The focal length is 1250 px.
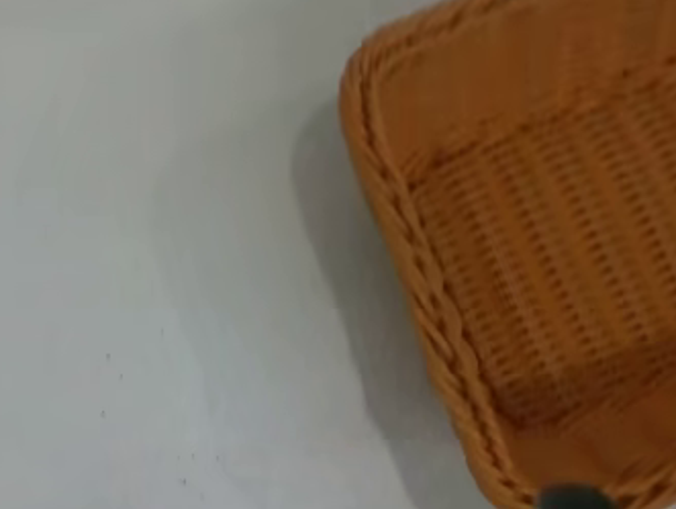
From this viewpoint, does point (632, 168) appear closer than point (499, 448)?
No

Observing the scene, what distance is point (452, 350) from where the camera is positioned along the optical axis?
0.442 m

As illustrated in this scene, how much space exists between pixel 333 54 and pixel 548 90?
0.316 ft

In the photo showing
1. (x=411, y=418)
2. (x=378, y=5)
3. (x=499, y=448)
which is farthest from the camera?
(x=378, y=5)

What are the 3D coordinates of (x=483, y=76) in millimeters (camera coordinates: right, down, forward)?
(60, -73, 515)

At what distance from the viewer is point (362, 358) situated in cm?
53.0

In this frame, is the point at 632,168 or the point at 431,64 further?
the point at 632,168

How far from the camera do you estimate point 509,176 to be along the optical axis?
1.792 feet

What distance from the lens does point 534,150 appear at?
55.1cm

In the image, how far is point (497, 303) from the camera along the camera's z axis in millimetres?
531

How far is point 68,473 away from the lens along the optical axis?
50.2cm

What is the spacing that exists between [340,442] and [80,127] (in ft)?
0.565

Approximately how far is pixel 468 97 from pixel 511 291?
8.5 cm

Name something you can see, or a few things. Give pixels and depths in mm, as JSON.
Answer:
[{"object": "basket", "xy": [668, 195], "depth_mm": 554}]

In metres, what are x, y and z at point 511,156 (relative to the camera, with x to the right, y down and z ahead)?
(0.076, -0.043, 0.549)

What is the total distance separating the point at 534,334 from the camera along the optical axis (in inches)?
20.88

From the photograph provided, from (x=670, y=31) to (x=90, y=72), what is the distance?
0.253m

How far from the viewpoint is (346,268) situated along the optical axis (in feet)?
1.766
